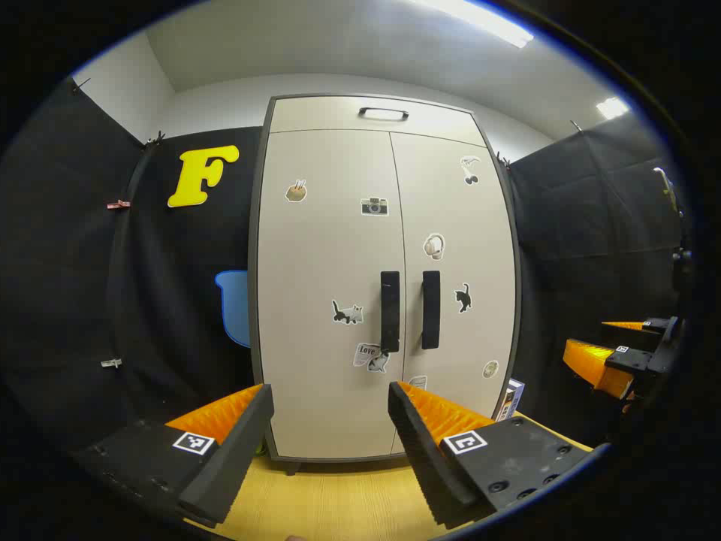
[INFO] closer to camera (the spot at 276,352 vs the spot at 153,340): The spot at 276,352
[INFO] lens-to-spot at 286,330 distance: 37.2 centimeters
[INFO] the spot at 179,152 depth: 67.2 centimeters
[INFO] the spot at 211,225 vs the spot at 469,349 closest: The spot at 469,349
